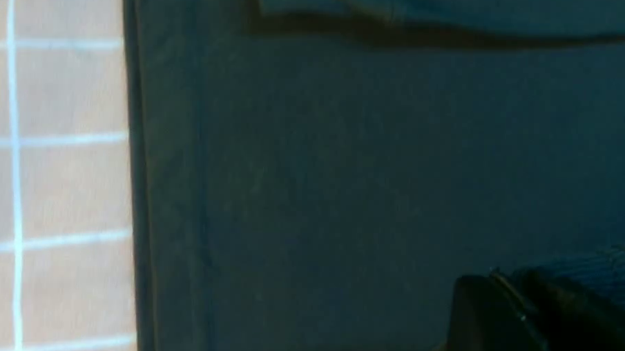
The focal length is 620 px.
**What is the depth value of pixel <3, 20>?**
9.6 inches

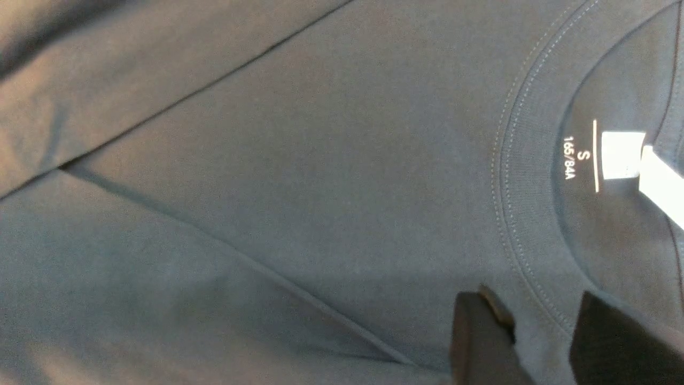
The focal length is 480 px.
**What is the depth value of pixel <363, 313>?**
8.9 inches

